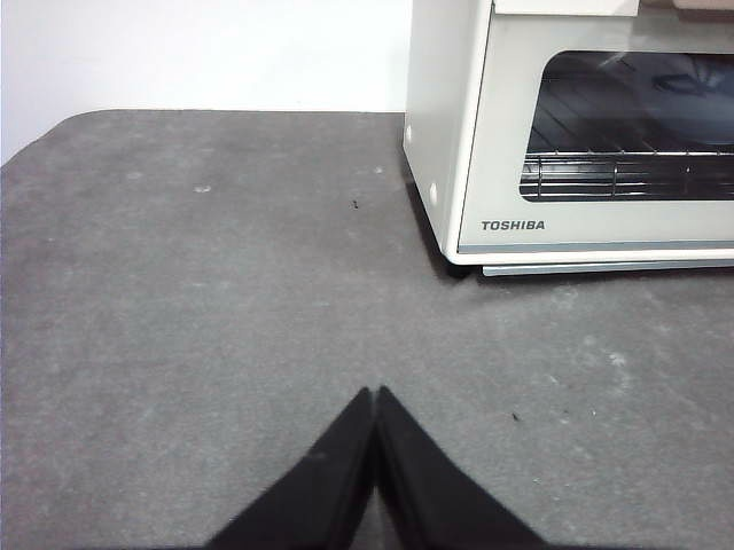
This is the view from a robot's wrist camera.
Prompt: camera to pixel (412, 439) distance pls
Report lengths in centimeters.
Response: 9.3 cm

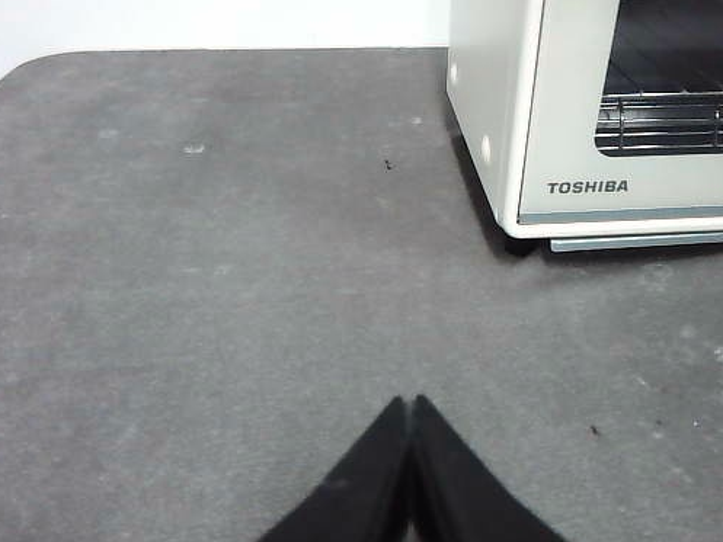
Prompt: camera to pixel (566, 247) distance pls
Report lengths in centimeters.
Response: 34.7 cm

